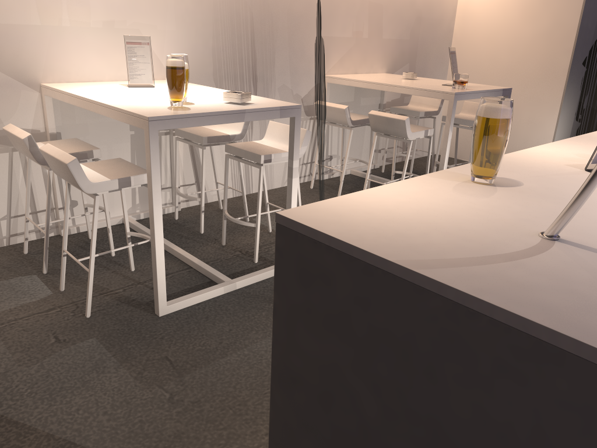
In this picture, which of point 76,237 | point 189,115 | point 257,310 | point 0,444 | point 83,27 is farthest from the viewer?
point 76,237

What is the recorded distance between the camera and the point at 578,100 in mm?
6040

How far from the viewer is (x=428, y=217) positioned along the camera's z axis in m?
1.25

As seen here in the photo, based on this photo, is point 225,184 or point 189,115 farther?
point 225,184

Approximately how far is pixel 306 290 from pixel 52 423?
4.77 feet

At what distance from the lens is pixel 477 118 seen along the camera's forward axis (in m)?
1.51

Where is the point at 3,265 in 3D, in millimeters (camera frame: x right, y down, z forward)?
(-1902, 265, 3337)

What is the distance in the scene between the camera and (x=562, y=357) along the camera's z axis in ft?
2.59

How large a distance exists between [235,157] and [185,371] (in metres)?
1.59

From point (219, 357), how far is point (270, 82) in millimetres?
2996

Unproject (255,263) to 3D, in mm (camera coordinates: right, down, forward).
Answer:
(-296, 273, 3528)

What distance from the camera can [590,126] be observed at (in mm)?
4502

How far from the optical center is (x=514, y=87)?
611cm

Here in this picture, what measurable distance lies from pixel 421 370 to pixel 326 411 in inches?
13.7

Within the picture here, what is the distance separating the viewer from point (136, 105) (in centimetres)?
275

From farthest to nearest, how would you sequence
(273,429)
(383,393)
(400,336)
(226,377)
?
(226,377), (273,429), (383,393), (400,336)

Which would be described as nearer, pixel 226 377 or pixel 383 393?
pixel 383 393

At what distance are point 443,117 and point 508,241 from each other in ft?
14.6

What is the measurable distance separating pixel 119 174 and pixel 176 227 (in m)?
1.37

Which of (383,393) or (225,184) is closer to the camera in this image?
(383,393)

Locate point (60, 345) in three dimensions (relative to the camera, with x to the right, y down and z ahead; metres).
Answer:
(-1.17, 0.60, 2.55)

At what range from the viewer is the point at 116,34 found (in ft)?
12.2

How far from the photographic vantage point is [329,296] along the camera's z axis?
45.5 inches
